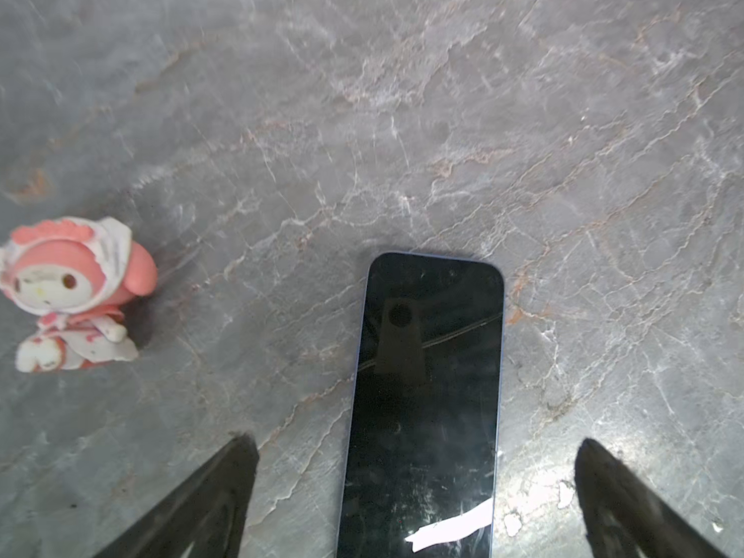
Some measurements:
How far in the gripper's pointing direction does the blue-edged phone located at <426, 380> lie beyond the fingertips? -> Around 61 mm.
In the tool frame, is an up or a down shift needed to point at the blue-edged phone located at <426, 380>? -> Down.
